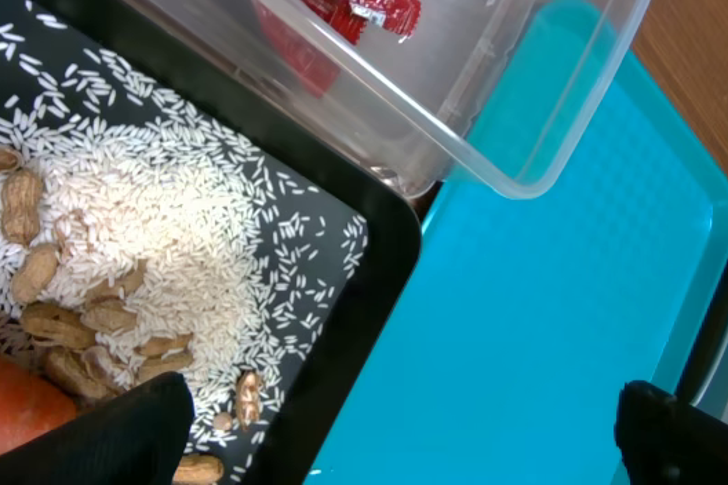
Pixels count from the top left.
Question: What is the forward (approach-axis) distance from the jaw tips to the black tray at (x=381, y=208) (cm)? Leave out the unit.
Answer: 14.3

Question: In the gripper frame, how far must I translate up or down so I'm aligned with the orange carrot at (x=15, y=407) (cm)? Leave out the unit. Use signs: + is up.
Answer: -5.3

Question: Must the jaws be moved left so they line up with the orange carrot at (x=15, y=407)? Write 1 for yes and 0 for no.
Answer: 1

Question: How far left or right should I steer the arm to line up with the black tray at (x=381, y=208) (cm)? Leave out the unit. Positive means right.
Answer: -1.2

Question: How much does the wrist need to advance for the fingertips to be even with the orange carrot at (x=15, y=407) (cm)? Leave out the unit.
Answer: 4.6

